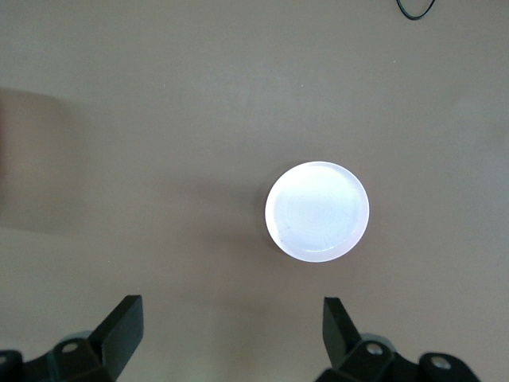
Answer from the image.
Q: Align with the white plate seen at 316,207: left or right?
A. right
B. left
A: A
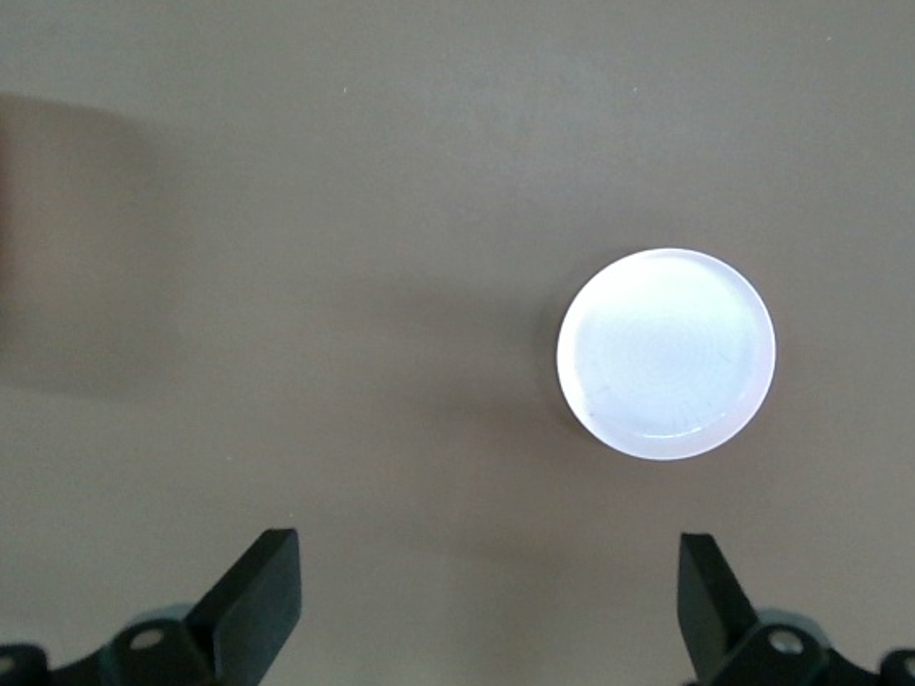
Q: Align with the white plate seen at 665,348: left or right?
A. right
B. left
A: A
